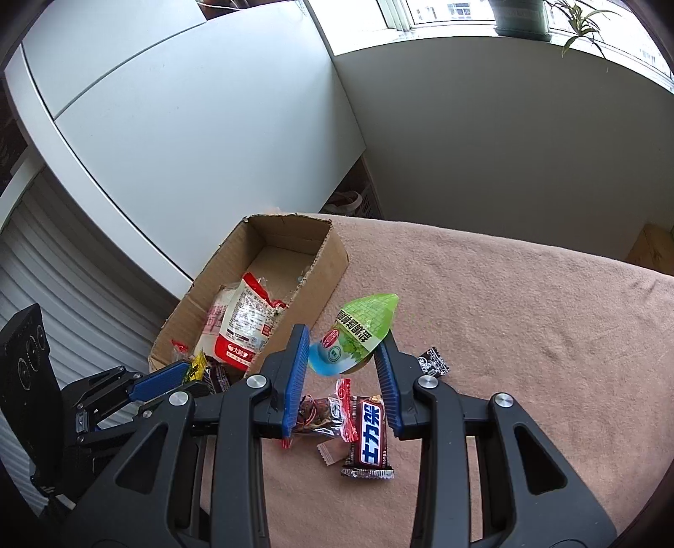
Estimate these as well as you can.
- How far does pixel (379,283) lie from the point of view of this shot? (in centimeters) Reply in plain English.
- The depth of pixel (379,283) is 28.0 cm.
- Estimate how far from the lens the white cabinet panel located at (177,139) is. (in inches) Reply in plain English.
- The distance between the lens and the white cabinet panel located at (177,139) is 12.1 in.
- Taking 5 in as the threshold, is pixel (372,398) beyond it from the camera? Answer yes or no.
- Yes.
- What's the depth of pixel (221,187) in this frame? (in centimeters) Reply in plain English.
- Pixel (221,187) has a depth from the camera of 40.2 cm.
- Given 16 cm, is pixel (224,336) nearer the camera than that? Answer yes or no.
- No.
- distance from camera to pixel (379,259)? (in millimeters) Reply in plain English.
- From where the picture was taken, pixel (379,259) is about 301 mm away.
